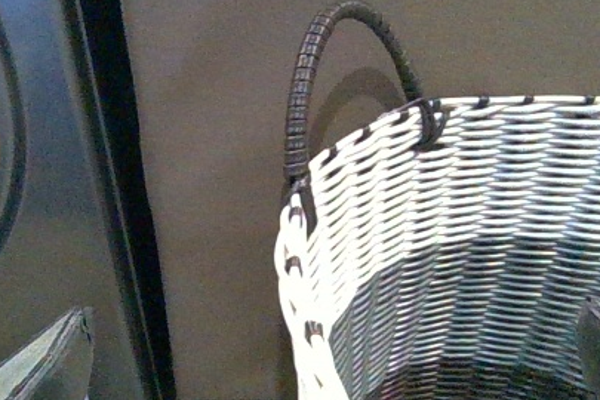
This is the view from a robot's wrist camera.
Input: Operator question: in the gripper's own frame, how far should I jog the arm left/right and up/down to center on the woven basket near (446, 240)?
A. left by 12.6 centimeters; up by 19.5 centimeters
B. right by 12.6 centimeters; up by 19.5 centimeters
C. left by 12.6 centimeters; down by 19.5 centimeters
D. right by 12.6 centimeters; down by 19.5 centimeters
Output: D
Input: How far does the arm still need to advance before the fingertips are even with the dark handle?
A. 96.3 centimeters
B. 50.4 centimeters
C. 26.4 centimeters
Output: C
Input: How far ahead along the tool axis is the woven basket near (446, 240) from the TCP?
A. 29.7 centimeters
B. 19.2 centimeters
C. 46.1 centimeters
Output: A
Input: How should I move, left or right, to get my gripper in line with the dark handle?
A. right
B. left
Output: A
